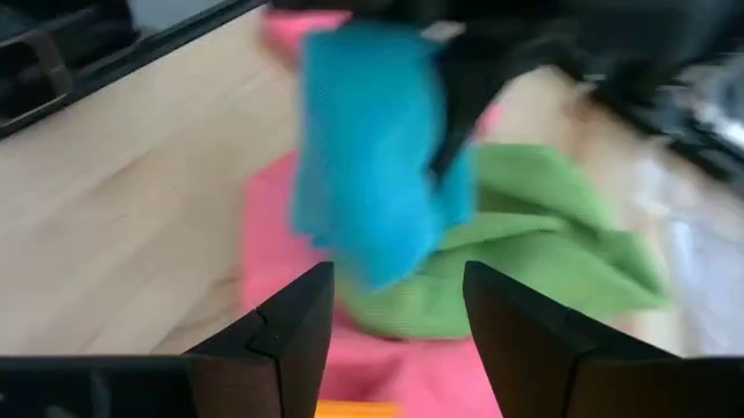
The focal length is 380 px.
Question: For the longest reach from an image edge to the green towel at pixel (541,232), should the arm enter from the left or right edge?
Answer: Left

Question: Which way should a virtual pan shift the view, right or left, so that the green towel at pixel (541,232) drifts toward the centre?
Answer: Right

